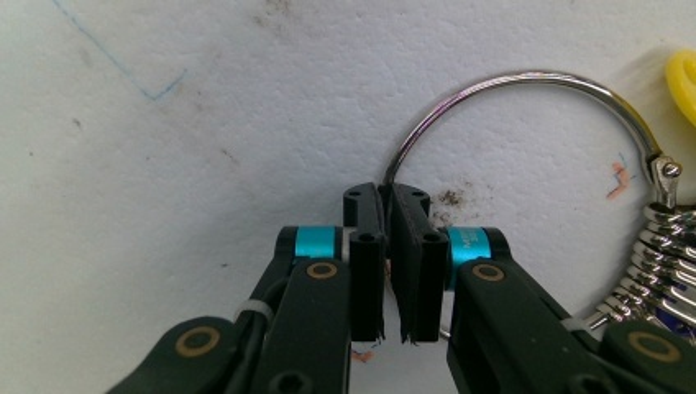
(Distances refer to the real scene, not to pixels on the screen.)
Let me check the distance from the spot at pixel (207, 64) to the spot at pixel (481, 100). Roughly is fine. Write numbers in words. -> Seven centimetres
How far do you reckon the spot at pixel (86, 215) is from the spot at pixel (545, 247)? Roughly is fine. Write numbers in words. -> Fourteen centimetres
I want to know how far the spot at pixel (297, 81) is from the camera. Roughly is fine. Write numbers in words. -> Ten centimetres
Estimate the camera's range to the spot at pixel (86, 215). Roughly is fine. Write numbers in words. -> Eleven centimetres
